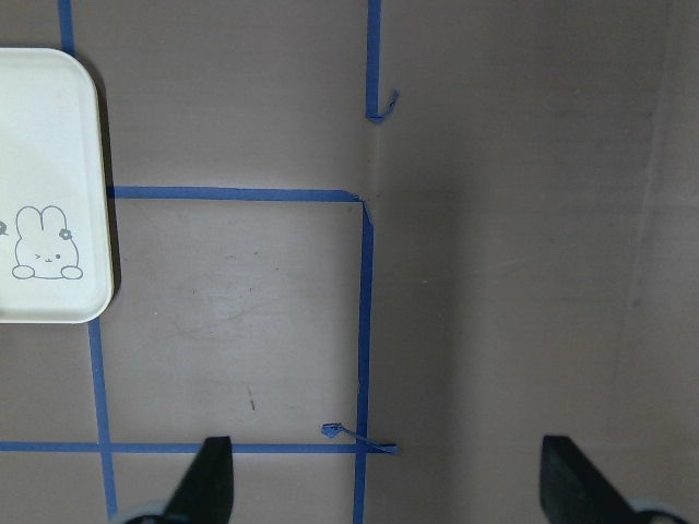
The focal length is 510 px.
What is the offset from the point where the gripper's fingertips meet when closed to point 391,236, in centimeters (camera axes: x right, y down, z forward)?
(2.2, -8.2, 27.8)

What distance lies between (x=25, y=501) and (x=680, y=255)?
65.4cm

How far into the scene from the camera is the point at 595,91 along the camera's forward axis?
415 millimetres

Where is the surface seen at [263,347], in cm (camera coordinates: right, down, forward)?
(-8.0, 7.6, 45.8)

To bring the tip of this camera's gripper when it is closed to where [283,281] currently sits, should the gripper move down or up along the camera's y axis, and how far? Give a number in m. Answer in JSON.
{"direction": "up", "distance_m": 0.043}

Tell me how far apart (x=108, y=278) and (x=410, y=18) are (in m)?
0.329

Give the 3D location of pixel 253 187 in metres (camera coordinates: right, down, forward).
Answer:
(-0.082, -0.065, 0.425)

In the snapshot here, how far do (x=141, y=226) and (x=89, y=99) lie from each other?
107 millimetres

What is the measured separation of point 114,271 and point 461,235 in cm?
30.2

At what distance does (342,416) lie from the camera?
47.6cm

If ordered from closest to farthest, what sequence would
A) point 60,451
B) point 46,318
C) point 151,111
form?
1. point 151,111
2. point 46,318
3. point 60,451

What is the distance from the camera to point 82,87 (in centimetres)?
40.0

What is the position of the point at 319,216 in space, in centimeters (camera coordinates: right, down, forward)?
(-2.8, -4.1, 43.2)

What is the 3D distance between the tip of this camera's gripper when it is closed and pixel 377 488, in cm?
37.2

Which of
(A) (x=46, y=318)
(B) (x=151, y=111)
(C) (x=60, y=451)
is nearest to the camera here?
(B) (x=151, y=111)

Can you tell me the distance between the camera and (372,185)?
0.428 metres

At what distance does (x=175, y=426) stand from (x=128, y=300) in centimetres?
12.7

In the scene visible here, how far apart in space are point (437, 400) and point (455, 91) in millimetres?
276

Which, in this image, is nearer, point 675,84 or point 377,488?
point 675,84

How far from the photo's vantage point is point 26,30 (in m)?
0.392

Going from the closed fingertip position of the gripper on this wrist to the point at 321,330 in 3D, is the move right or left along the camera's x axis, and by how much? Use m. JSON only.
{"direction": "left", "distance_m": 0.040}

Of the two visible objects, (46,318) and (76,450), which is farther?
(76,450)

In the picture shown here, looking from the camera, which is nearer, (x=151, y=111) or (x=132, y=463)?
(x=151, y=111)

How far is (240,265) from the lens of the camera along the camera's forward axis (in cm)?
44.0

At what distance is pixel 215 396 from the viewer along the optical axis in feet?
1.535

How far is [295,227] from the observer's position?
1.423 feet

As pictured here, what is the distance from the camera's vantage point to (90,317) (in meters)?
0.437
